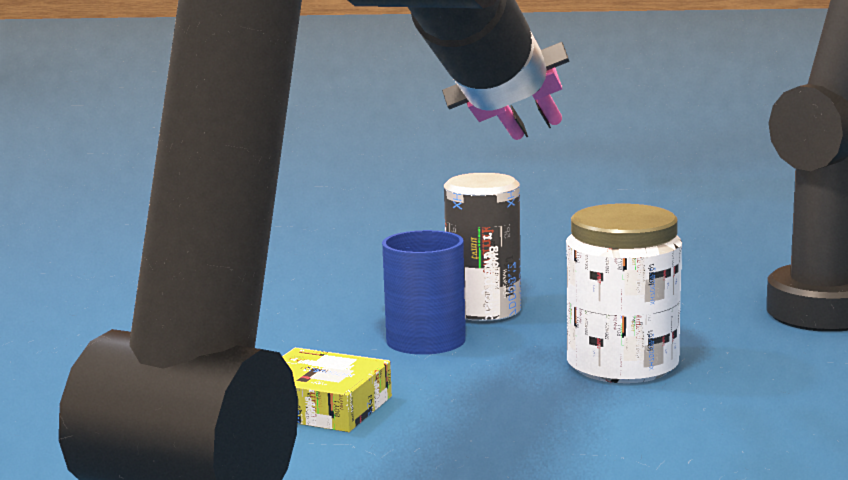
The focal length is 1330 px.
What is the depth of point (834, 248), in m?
1.117
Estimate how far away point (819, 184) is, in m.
1.105
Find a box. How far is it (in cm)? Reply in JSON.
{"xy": [338, 387], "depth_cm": 95.9}
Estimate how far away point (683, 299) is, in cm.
121.3
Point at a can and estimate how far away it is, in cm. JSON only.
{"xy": [487, 242], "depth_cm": 114.3}
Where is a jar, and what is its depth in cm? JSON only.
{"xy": [623, 292], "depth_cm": 100.1}
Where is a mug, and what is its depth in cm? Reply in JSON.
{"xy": [424, 291], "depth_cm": 108.5}
